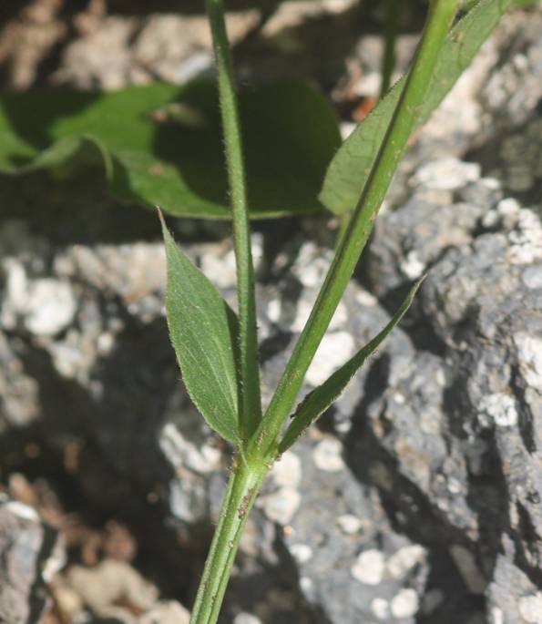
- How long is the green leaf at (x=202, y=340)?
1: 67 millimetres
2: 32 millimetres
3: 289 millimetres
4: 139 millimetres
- 2
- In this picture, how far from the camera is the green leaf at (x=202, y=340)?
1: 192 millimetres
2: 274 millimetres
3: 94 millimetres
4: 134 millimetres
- 1
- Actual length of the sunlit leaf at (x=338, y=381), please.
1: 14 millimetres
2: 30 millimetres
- 2
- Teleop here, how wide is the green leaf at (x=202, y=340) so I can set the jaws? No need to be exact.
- 9 millimetres.
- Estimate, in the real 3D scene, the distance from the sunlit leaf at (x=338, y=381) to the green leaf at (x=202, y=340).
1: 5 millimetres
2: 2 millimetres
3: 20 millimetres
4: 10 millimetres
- 3
